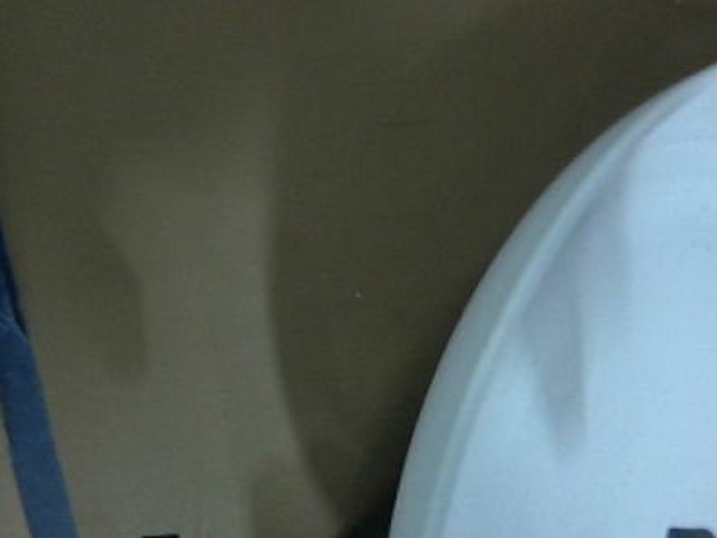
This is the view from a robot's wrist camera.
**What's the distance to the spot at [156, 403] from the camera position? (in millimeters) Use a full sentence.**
In camera coordinates, the spot at [156, 403] has a depth of 196 mm.

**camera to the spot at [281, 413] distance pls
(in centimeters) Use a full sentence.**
The spot at [281, 413] lies at roughly 20.8 cm from the camera.

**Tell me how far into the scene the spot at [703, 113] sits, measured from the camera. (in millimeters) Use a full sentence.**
The estimated depth of the spot at [703, 113] from the camera is 174 mm.

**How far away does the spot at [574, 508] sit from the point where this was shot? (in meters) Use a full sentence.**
The camera is separated from the spot at [574, 508] by 0.209 m.

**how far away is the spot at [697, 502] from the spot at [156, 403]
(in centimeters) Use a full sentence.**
As the crow flies, the spot at [156, 403] to the spot at [697, 502] is 14.7 cm.

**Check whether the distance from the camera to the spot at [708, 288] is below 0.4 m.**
yes

